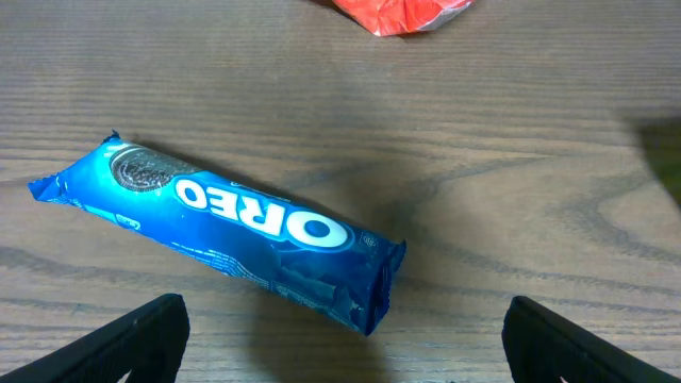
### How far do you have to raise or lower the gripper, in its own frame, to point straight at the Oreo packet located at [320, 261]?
It's 0.025 meters down in the gripper's frame.

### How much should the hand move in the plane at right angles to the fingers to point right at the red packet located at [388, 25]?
Shift 0.033 meters right and 0.071 meters up.

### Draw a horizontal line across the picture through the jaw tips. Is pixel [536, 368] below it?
Yes.

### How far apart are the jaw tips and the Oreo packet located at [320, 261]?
I'd put it at 0.063 meters.

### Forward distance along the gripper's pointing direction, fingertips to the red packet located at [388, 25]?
Around 0.198 meters to go.

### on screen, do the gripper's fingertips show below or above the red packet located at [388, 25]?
In the photo, the gripper's fingertips are below the red packet located at [388, 25].

